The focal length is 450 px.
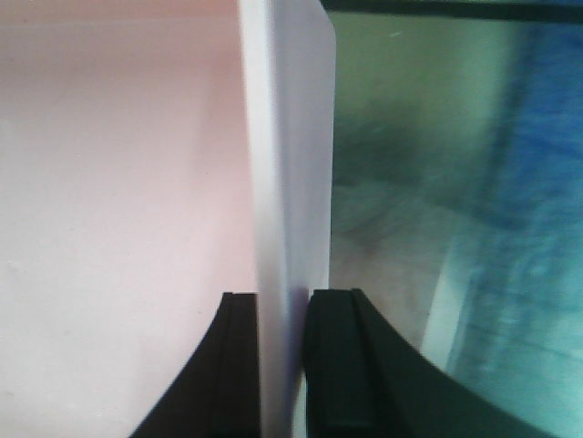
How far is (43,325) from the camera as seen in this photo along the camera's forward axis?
224 mm

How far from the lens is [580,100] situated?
0.289 metres

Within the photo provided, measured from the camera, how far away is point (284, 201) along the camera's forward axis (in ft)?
0.322

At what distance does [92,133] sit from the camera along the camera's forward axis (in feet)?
0.692

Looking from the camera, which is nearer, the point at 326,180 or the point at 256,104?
the point at 256,104

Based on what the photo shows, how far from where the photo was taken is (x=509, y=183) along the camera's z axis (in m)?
0.296

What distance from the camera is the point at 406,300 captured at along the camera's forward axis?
0.968 ft

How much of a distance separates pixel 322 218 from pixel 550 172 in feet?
0.617

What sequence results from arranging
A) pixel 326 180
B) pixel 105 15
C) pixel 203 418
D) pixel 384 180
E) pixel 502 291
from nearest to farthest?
pixel 203 418 < pixel 326 180 < pixel 105 15 < pixel 502 291 < pixel 384 180

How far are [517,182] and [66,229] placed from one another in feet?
0.871

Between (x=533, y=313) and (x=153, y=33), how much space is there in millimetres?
260

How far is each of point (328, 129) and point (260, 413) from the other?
0.418 feet

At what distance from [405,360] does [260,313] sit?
0.028m

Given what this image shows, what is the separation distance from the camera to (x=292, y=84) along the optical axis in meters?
0.111

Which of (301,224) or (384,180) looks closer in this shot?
(301,224)

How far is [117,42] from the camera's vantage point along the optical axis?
209 millimetres

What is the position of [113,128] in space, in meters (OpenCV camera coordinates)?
(-0.081, -0.035, 0.208)

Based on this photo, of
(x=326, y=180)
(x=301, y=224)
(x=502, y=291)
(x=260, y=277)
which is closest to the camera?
(x=260, y=277)

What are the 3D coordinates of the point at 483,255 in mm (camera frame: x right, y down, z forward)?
(123, 32, 289)

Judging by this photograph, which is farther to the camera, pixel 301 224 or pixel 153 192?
pixel 153 192

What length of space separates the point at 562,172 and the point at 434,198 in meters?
0.077

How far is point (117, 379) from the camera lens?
0.716ft

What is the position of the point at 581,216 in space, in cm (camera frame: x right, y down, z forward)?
(17.5, 0.7, 27.4)
